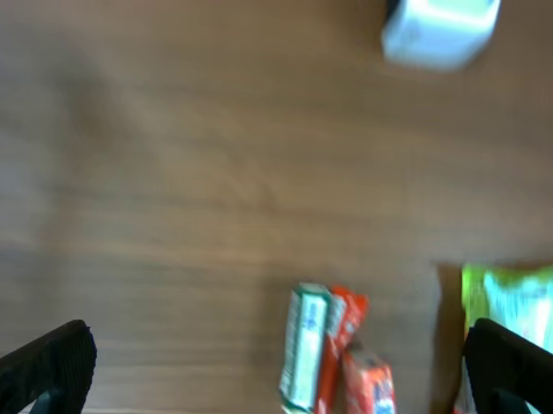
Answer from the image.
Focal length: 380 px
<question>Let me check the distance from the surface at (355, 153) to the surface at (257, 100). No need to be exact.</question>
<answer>~10 cm.</answer>
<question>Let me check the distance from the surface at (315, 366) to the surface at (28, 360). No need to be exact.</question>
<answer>~25 cm.</answer>
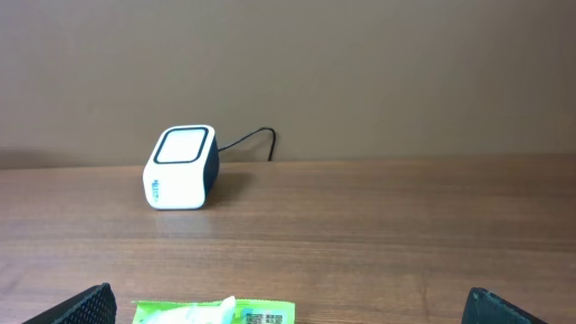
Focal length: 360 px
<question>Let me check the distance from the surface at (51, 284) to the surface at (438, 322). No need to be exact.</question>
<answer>~40 cm.</answer>
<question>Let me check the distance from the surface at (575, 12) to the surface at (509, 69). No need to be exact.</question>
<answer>~10 cm.</answer>
